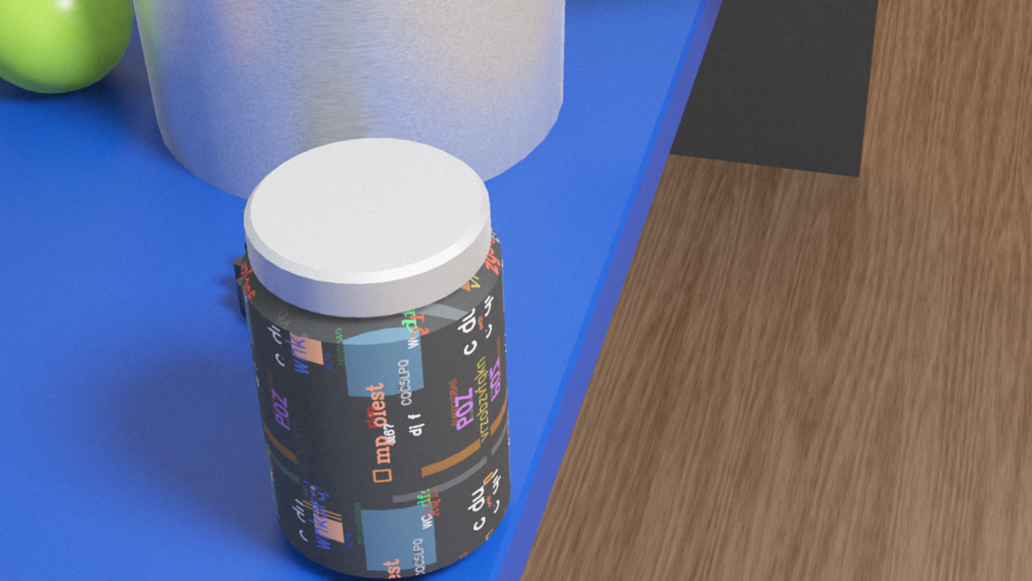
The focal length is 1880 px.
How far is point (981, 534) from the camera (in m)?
1.784
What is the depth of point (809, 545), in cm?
177.8
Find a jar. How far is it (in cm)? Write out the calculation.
Position in the image: (379, 355)
Edge pixels: (255, 376), (505, 339)
Size in the image = √((505 − 255)² + (376 − 339)²) = 253 px
True size ≈ 7.0 cm
Distance = focal length × true size / size in the image = 1880 × 7.0 / 253 = 52.0 cm
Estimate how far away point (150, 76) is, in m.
0.722
